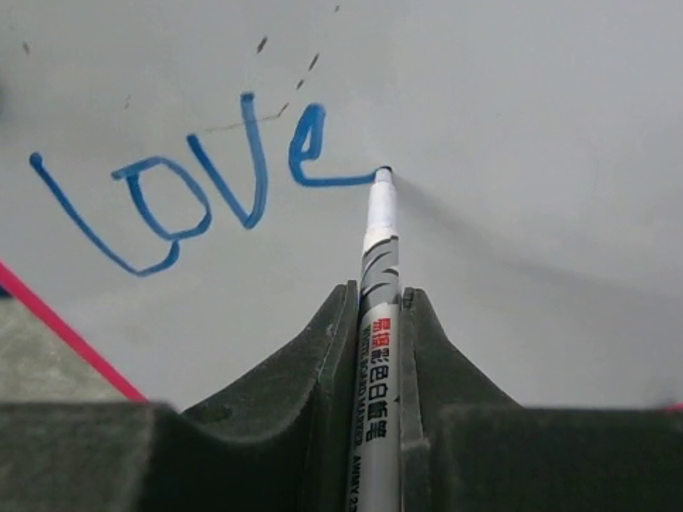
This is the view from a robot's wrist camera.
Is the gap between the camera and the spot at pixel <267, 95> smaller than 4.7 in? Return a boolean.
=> False
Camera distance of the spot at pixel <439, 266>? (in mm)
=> About 217 mm.
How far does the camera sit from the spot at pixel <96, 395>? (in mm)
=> About 373 mm.
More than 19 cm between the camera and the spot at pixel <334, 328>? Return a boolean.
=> False
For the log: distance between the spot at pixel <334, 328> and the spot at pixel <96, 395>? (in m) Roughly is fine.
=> About 0.30 m.
